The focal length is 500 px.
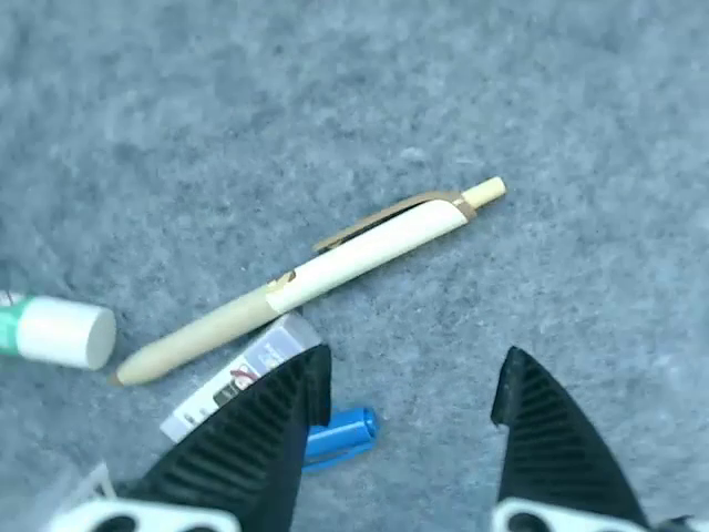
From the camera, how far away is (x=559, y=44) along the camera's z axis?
13.1cm

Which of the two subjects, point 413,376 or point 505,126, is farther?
point 413,376

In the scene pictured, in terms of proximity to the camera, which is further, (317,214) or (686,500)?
(686,500)

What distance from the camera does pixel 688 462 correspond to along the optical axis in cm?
17.3

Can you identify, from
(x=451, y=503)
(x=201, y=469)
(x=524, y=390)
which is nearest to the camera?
(x=201, y=469)

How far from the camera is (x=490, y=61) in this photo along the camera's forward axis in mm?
134

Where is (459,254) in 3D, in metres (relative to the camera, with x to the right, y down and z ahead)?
(0.028, -0.004, 0.153)

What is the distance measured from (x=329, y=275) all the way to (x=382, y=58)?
0.205 feet

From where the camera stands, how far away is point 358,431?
16.8 cm

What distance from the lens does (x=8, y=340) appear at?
0.506ft

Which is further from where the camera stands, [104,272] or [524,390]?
[104,272]

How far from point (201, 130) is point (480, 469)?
14.8cm

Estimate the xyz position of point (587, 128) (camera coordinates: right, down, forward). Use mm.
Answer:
(60, -38, 138)

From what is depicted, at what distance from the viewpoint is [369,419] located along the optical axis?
16.9 centimetres

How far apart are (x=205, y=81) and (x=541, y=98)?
93mm

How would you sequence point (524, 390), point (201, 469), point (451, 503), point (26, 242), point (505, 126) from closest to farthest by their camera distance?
point (201, 469) < point (524, 390) < point (505, 126) < point (26, 242) < point (451, 503)

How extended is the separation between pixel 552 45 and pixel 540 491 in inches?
4.29

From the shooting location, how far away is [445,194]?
0.462ft

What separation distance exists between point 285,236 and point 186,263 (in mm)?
34

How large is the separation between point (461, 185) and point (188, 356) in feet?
0.34

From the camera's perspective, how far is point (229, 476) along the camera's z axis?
0.277 ft

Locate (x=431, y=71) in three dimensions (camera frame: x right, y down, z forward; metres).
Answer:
(0.017, -0.053, 0.136)

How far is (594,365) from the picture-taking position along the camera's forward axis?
0.533 ft
